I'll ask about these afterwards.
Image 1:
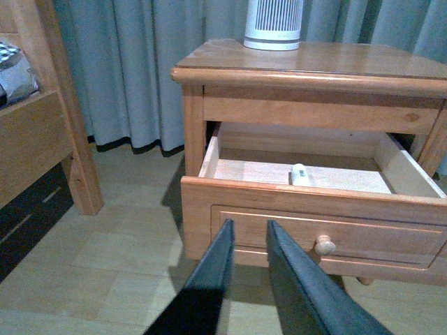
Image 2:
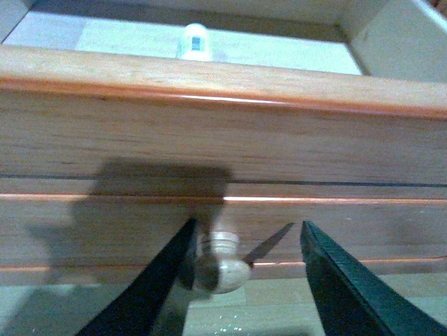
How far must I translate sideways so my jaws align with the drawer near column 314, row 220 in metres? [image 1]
0.104 to the right

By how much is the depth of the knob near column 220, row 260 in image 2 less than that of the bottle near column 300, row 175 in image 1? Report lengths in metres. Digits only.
0.383

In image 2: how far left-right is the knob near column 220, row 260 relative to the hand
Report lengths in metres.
0.010 to the left

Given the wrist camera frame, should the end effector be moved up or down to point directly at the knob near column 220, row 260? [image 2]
down

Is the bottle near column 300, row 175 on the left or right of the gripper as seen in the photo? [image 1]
right

